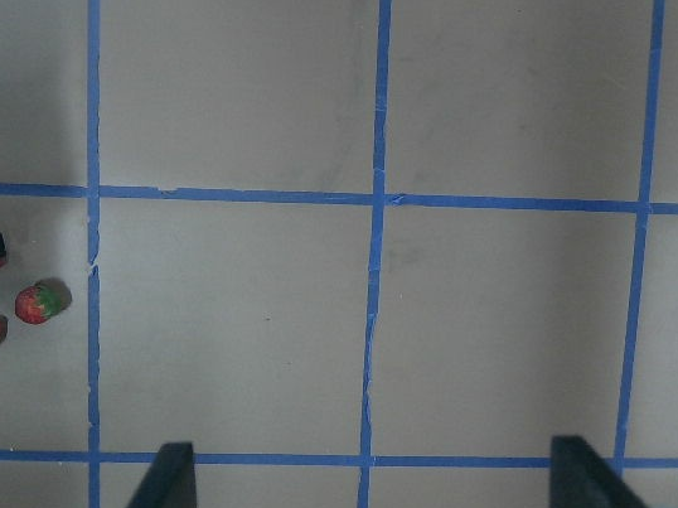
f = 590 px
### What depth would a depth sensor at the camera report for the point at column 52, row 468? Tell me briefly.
About 522mm from the camera.

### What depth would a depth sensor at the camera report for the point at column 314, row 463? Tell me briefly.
About 538mm from the camera.

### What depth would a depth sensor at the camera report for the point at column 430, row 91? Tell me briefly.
About 499mm from the camera.

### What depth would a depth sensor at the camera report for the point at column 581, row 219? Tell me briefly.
About 523mm from the camera.

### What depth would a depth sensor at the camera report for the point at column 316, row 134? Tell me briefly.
About 497mm from the camera.

